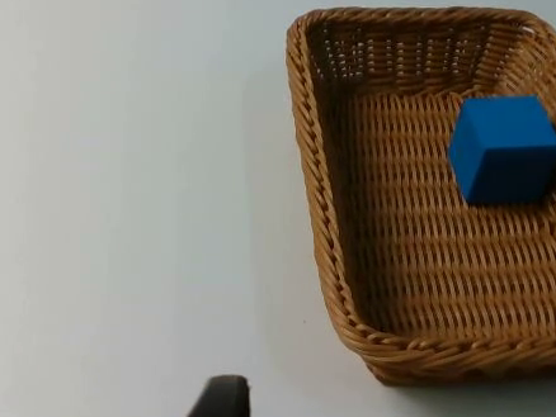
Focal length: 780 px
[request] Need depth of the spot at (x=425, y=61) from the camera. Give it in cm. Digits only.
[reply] 59.2
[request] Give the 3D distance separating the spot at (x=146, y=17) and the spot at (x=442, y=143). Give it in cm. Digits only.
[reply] 27.2
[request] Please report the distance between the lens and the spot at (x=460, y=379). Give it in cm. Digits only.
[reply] 43.8
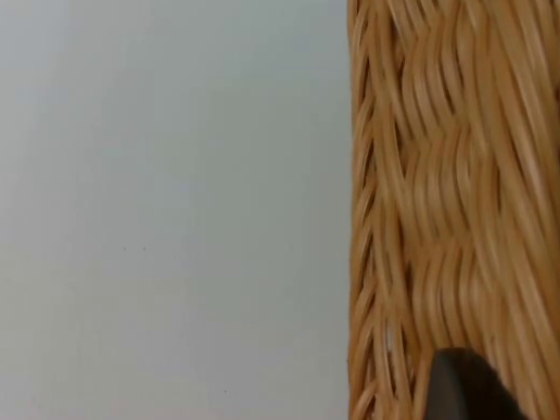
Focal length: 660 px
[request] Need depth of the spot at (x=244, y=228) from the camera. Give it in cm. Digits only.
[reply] 25.3
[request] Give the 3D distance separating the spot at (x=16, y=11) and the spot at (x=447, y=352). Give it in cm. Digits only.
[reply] 19.4
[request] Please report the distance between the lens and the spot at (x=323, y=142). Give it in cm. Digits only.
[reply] 27.1
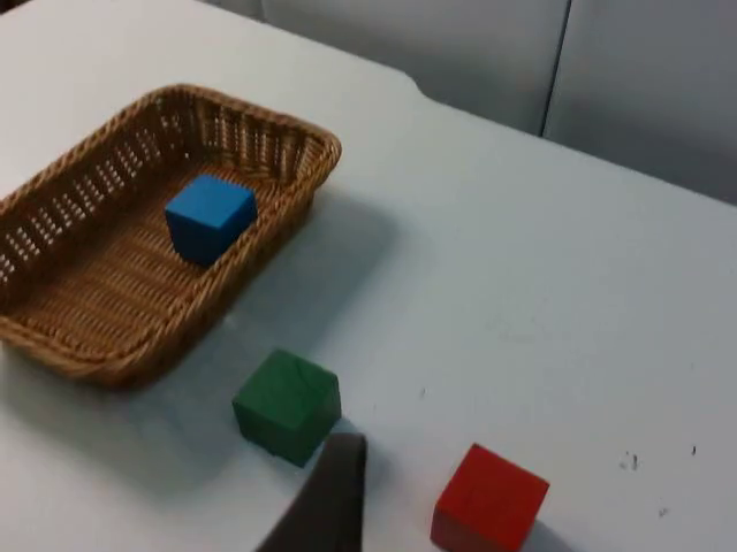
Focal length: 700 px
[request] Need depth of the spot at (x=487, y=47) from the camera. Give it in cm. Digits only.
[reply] 74.2
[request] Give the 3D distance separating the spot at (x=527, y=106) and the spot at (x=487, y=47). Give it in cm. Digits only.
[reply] 7.5
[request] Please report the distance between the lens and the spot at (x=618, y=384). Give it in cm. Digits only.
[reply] 50.2
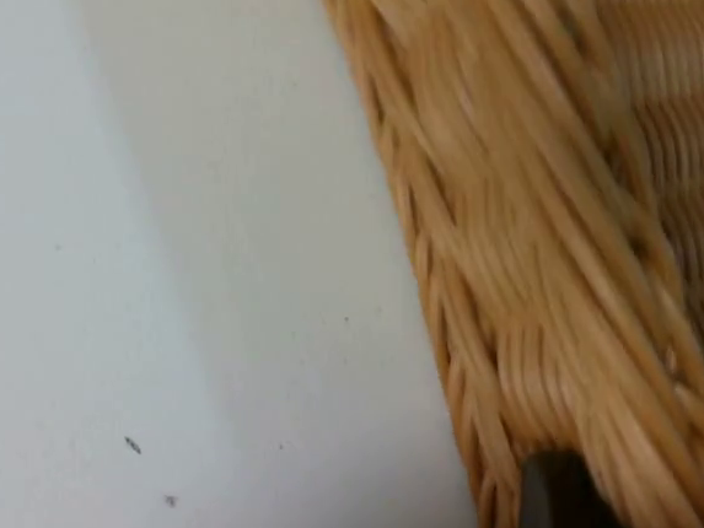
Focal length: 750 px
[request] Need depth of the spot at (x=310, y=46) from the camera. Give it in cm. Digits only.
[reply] 16.0
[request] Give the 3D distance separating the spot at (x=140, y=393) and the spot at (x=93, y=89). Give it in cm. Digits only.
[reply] 5.6
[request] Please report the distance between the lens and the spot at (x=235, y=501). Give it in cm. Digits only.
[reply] 13.1
